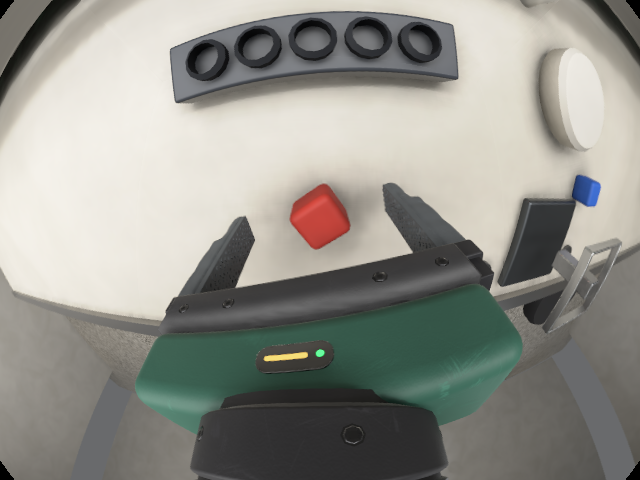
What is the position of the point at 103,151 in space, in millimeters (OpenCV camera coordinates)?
(-241, -98, 167)

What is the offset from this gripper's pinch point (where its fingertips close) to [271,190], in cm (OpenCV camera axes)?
(-3.9, -2.2, 1.7)

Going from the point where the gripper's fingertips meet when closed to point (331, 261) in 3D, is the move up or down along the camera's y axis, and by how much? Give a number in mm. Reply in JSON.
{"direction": "down", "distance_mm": 44}

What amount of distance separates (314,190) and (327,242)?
0.044 meters

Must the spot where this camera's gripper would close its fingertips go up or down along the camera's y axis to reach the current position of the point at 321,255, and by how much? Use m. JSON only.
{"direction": "down", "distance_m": 0.037}

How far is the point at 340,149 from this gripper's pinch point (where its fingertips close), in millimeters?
58

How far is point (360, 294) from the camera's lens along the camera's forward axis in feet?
0.211

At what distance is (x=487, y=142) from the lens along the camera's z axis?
17.5 cm

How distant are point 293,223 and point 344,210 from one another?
0.149 feet

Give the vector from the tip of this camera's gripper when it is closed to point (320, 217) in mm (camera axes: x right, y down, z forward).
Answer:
(4, 5, -10)

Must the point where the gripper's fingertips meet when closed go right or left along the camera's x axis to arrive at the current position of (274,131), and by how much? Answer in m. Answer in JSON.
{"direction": "left", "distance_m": 0.034}

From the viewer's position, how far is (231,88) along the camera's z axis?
0.455 feet

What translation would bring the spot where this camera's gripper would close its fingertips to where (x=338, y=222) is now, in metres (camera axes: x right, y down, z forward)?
(0.018, 0.008, -0.008)

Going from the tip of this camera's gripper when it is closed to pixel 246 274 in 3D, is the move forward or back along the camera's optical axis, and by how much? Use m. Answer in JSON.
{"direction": "forward", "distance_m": 0.064}

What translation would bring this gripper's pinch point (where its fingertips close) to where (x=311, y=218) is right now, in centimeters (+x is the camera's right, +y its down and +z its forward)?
(-0.3, 0.6, -1.0)

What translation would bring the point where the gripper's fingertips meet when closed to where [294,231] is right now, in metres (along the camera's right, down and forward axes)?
(-0.021, 0.013, 0.038)

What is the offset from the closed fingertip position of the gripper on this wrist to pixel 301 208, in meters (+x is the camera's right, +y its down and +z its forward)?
(-0.010, -0.002, -0.009)

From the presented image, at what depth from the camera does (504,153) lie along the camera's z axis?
0.179 m

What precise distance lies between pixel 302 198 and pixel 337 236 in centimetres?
4.4

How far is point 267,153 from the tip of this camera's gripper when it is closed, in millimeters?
66
